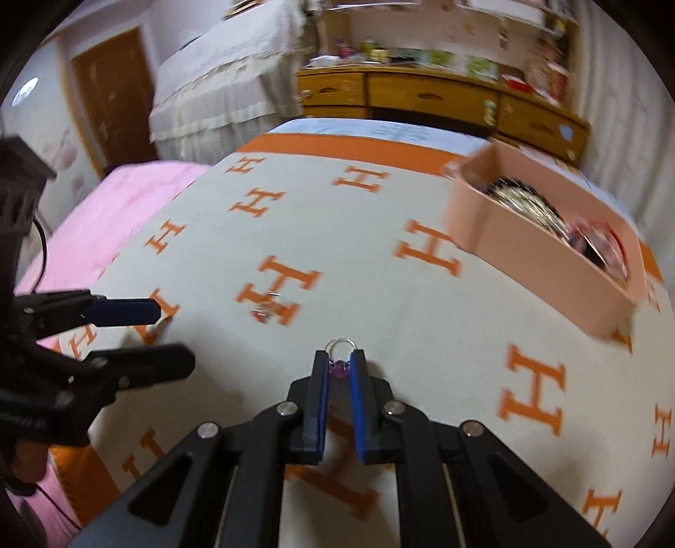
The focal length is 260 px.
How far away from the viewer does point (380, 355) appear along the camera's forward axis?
5.20 inches

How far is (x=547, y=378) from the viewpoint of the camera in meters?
0.106

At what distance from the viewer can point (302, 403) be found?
0.086m

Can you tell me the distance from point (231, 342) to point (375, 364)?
0.283 ft

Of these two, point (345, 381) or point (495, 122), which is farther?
point (495, 122)

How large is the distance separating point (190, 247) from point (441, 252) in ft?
0.703

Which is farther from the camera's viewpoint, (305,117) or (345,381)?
(305,117)

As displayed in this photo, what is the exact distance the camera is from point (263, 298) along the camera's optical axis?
0.536 feet

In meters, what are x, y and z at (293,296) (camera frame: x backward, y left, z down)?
(-0.162, 0.029, 0.004)

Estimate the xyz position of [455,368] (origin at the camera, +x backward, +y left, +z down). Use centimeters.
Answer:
(-12.2, -6.1, 4.1)

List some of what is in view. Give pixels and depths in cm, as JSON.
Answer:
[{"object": "pink stone", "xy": [340, 346], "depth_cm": 13.7}]

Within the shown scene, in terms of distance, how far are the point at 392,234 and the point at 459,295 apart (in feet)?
0.225

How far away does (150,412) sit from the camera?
11.8cm

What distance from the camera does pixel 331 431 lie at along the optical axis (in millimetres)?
110

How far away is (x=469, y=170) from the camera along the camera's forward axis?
176 mm

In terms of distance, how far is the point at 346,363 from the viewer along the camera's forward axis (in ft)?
0.423

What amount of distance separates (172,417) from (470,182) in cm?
27.7
